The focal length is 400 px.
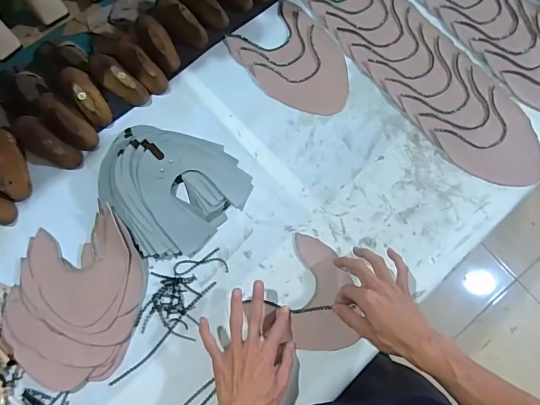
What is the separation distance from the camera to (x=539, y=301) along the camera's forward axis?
1348mm

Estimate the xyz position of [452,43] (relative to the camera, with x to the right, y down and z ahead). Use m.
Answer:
(0.341, -0.297, 0.729)

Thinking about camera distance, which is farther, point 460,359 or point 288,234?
point 288,234

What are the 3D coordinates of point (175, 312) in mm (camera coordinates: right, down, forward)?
(-146, 170, 621)

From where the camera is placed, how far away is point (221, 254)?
0.64 metres

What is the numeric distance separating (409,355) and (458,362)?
0.06m

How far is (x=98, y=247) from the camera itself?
646mm

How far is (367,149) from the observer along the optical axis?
0.69 m

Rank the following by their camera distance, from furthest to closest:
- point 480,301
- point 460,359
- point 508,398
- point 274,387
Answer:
point 480,301 → point 274,387 → point 460,359 → point 508,398

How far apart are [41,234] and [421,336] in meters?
0.60

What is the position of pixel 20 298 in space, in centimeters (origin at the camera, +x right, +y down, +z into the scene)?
(-38.9, 15.0, 62.7)

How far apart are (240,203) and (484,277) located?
3.554 feet

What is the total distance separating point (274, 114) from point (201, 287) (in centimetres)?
32.4

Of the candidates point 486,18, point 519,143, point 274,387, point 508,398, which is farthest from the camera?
point 486,18

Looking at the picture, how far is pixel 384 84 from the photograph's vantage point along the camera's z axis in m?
0.71

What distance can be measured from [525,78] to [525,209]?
0.87 m

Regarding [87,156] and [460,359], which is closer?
[460,359]

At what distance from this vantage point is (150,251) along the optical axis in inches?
24.57

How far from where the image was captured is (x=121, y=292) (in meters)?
0.63

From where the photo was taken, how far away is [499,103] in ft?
2.28

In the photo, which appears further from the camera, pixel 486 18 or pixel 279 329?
pixel 486 18

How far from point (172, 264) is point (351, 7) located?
585mm

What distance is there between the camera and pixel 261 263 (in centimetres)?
63.9
